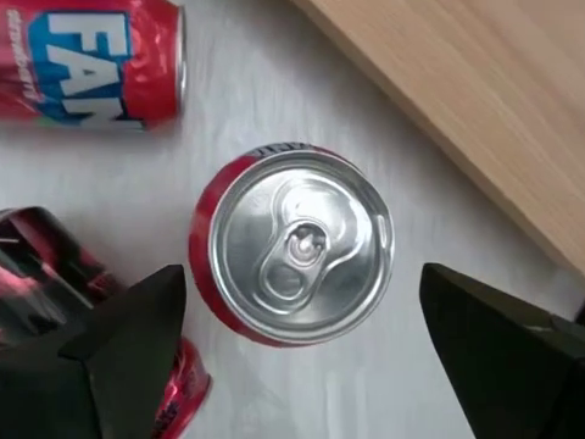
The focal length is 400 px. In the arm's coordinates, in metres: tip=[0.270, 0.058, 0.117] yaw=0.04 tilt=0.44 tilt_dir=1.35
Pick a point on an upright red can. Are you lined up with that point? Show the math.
Upright red can: at (302, 250)
Where the gripper would land: (300, 281)
Error right in the picture ≈ 0.000 m
Error up in the picture ≈ 0.009 m
Picture right, in the arm's axes = (cos(yaw), sin(yaw)) = (cos(0.04), sin(0.04)) = (0.999, 0.040)
Picture up, in the arm's axes = (-sin(yaw), cos(yaw)) = (-0.040, 0.999)
Move = error right × picture right + error up × picture up = 0.000 × (0.999, 0.040) + 0.009 × (-0.040, 0.999) = (0.000, 0.009) m
Goal = tip + move = (0.270, 0.058) + (0.000, 0.009) = (0.270, 0.067) m
Length of the move = √(0.000² + 0.009²) = 0.009 m
Lined up (within 0.02 m)? 0.009 < 0.02, so yes
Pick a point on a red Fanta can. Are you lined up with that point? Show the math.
Red Fanta can: at (40, 61)
Where the gripper would land: (300, 281)
Error right in the picture ≈ -0.099 m
Error up in the picture ≈ 0.085 m
Picture right, in the arm's axes = (cos(yaw), sin(yaw)) = (cos(0.04), sin(0.04)) = (0.999, 0.040)
Picture up, in the arm's axes = (-sin(yaw), cos(yaw)) = (-0.040, 0.999)
Move = error right × picture right + error up × picture up = -0.099 × (0.999, 0.040) + 0.085 × (-0.040, 0.999) = (-0.102, 0.081) m
Goal = tip + move = (0.270, 0.058) + (-0.102, 0.081) = (0.168, 0.139) m
Length of the move = √((-0.102)² + 0.081²) = 0.130 m
Lined up (within 0.02 m)? 0.130 ≥ 0.02, so no
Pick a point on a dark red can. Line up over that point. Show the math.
Dark red can: at (4, 274)
Where the gripper would land: (300, 281)
Error right in the picture ≈ -0.112 m
Error up in the picture ≈ -0.002 m
Picture right, in the arm's axes = (cos(yaw), sin(yaw)) = (cos(0.04), sin(0.04)) = (0.999, 0.040)
Picture up, in the arm's axes = (-sin(yaw), cos(yaw)) = (-0.040, 0.999)
Move = error right × picture right + error up × picture up = -0.112 × (0.999, 0.040) + (-0.002) × (-0.040, 0.999) = (-0.112, -0.006) m
Goal = tip + move = (0.270, 0.058) + (-0.112, -0.006) = (0.158, 0.052) m
Length of the move = √((-0.112)² + (-0.006)²) = 0.112 m
Already lined up (within 0.02 m)? 0.112 ≥ 0.02, so no
